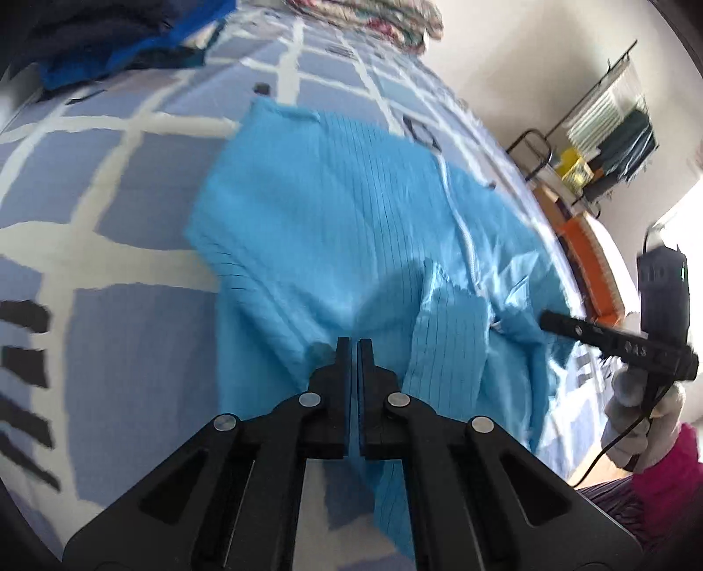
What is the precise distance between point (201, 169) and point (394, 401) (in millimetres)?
190

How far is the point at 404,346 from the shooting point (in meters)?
0.13

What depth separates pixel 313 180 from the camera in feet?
0.50

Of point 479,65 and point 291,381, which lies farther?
point 479,65

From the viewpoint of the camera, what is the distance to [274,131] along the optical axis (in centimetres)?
15.6

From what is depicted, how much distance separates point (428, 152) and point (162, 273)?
22.7cm

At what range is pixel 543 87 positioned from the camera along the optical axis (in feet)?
4.23

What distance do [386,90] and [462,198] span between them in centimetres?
33.1

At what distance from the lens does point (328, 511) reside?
100 millimetres

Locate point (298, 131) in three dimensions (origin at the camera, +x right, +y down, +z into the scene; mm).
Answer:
(-36, -101, 164)

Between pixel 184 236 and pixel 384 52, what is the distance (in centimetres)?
90.8

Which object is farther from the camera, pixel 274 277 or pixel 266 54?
pixel 266 54

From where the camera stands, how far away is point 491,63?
3.986ft

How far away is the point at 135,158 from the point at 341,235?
6.70 inches

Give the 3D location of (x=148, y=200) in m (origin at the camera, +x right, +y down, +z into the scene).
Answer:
(-0.132, -0.052, 0.136)

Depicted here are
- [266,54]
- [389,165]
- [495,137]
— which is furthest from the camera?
[495,137]

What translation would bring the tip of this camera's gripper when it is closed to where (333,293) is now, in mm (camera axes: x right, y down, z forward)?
(-9, -28, 2)

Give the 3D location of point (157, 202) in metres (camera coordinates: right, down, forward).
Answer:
(-0.125, -0.049, 0.138)

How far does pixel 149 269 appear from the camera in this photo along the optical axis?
0.12 metres

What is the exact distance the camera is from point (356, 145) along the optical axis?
18.2 cm

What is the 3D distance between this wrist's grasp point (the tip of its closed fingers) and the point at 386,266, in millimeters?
50

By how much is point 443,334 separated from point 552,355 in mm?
136

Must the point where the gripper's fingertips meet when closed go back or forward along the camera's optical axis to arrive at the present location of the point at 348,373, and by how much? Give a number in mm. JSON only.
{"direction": "back", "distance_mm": 36}

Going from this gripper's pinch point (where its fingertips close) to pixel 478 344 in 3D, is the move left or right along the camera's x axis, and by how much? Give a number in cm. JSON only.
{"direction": "right", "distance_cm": 6.6}

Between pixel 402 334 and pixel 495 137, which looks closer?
pixel 402 334

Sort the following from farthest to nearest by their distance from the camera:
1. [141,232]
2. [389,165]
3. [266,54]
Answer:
[266,54], [389,165], [141,232]

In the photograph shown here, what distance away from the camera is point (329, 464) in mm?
114
